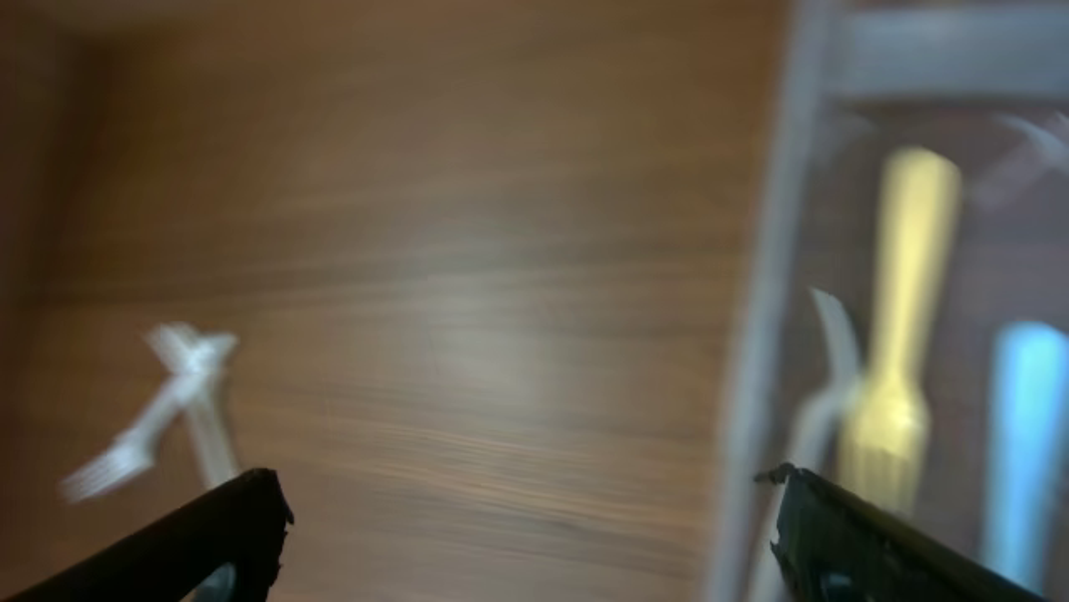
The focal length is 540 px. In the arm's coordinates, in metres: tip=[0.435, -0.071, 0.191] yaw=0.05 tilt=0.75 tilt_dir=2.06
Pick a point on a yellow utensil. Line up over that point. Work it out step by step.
Yellow utensil: pixel (886, 427)
Where the gripper would land: (672, 444)
Error right in the picture ≈ 0.096 m
Error up in the picture ≈ 0.010 m
Picture right, in the arm's axes = (cos(yaw), sin(yaw)) = (cos(0.05), sin(0.05)) = (0.999, 0.050)
Picture up, in the arm's axes = (-sin(yaw), cos(yaw)) = (-0.050, 0.999)
Move = error right * picture right + error up * picture up = 0.096 * (0.999, 0.050) + 0.010 * (-0.050, 0.999) = (0.095, 0.015) m
Goal = tip + move = (0.435, -0.071) + (0.095, 0.015) = (0.530, -0.056) m
Distance to move = sqrt(0.095^2 + 0.015^2) = 0.096 m
Lined up before moving (within 0.02 m)? 0.096 >= 0.02, so no
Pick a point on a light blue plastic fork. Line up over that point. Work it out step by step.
Light blue plastic fork: pixel (1029, 382)
Where the gripper would land: (672, 444)
Error right in the picture ≈ 0.150 m
Error up in the picture ≈ 0.030 m
Picture right, in the arm's axes = (cos(yaw), sin(yaw)) = (cos(0.05), sin(0.05)) = (0.999, 0.050)
Picture up, in the arm's axes = (-sin(yaw), cos(yaw)) = (-0.050, 0.999)
Move = error right * picture right + error up * picture up = 0.150 * (0.999, 0.050) + 0.030 * (-0.050, 0.999) = (0.148, 0.037) m
Goal = tip + move = (0.435, -0.071) + (0.148, 0.037) = (0.583, -0.034) m
Distance to move = sqrt(0.148^2 + 0.037^2) = 0.153 m
Lined up before moving (within 0.02 m)? 0.153 >= 0.02, so no
